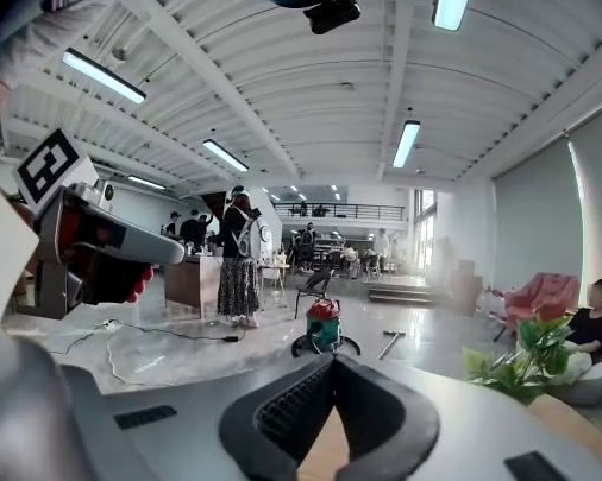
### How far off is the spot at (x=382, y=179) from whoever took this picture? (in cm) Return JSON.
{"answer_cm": 378.5}

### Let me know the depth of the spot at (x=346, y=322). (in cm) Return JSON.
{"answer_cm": 212.3}

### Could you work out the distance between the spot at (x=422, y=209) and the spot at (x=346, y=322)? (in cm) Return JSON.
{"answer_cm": 394.1}

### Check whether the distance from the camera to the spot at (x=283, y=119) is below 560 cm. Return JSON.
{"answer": true}

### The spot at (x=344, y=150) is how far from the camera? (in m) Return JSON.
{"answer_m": 3.218}

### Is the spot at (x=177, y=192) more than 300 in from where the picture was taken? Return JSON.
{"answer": false}

